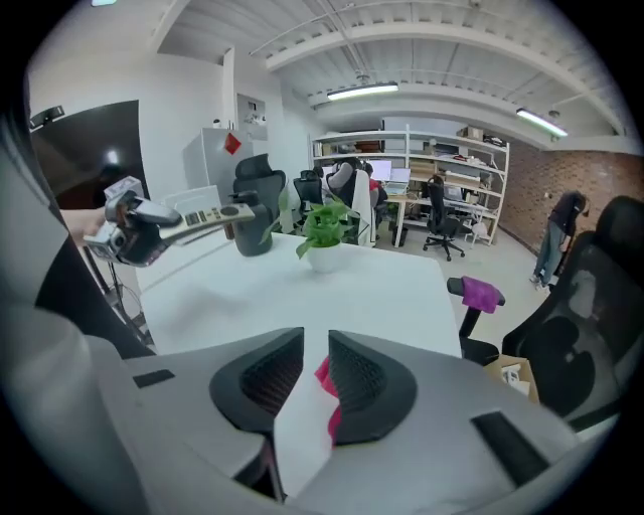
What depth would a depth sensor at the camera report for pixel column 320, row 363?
199 mm
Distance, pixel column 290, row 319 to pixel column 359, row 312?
136 mm
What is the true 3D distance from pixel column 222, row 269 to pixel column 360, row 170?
1383 mm
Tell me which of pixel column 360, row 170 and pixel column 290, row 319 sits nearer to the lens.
Pixel column 290, row 319
